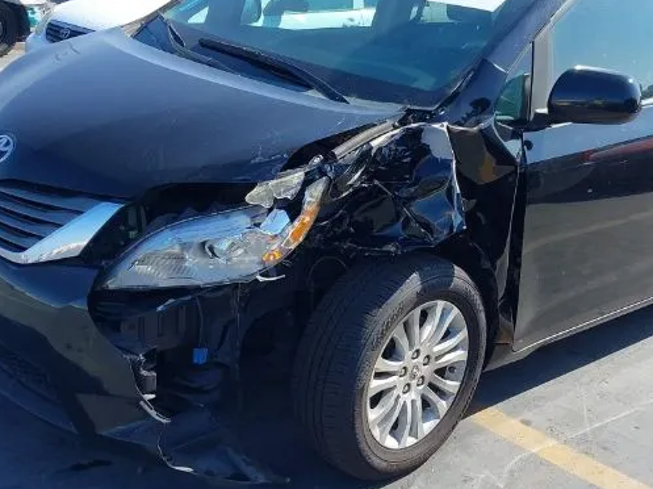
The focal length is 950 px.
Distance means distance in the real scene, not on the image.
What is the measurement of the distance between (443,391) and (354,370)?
0.52 metres

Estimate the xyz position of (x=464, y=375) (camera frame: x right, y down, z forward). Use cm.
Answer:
(49, 46, 334)

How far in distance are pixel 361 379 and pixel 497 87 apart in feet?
3.62

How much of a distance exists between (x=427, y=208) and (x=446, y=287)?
276mm

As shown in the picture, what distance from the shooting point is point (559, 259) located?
349 centimetres

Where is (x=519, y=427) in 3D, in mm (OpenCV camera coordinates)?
(760, 721, 3706)

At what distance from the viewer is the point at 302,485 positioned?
127 inches

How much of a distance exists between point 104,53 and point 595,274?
2.10 m

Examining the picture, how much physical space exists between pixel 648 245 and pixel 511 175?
1.01m

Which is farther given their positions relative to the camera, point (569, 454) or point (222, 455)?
point (569, 454)

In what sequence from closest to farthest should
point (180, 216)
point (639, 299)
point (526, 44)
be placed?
point (180, 216) < point (526, 44) < point (639, 299)

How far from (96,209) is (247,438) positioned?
1.07 metres

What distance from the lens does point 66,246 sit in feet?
9.11

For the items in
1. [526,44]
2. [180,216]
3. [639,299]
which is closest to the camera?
[180,216]

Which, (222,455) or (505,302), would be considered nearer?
(222,455)

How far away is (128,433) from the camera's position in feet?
9.11

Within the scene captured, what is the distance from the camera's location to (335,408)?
296 cm

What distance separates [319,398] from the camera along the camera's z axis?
2966 millimetres

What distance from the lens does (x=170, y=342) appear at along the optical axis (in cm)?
280

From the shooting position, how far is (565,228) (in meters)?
3.46

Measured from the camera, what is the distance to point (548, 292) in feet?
11.5

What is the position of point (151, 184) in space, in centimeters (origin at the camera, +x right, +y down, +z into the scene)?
(-50, -17, 279)

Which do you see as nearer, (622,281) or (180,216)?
(180,216)
